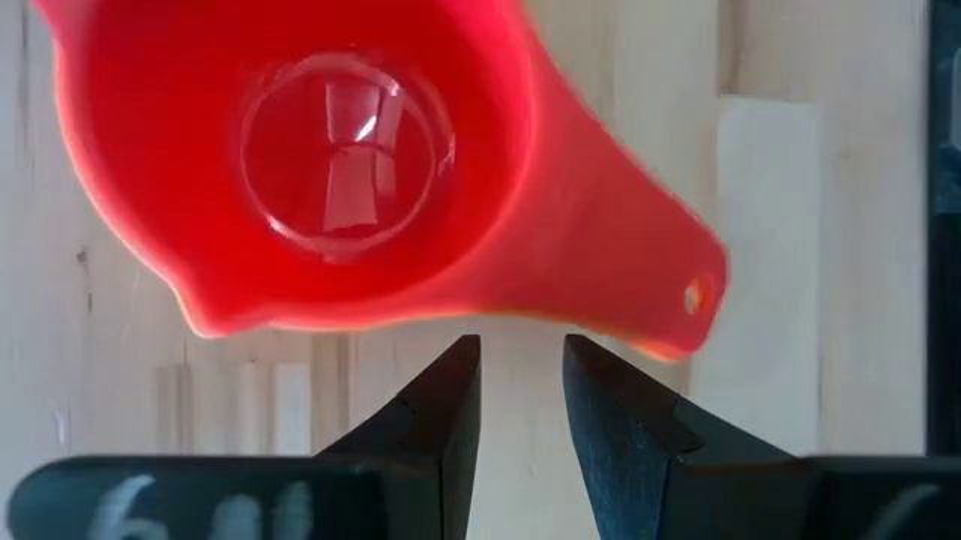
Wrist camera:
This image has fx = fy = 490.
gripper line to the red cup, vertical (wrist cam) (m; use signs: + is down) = -0.039
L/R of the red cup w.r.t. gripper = left
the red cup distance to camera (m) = 0.126
